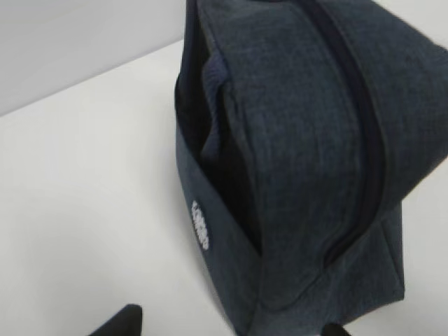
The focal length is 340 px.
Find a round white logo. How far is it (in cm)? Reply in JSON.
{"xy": [197, 213], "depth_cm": 24.3}
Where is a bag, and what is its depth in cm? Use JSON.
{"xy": [311, 101], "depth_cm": 14.0}
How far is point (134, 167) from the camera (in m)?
0.38
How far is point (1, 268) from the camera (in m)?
0.31
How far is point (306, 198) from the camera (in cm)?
14.1
